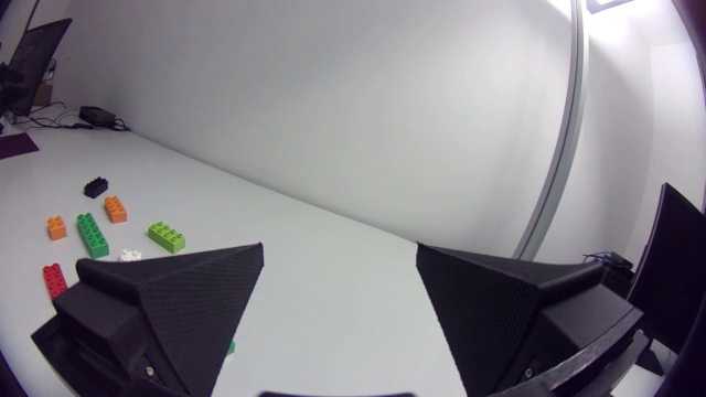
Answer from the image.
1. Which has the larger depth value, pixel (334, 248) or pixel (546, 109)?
pixel (546, 109)
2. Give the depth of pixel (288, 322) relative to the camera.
28.8 cm
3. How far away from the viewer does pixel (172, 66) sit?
73.9 cm
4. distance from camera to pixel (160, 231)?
31.4 cm
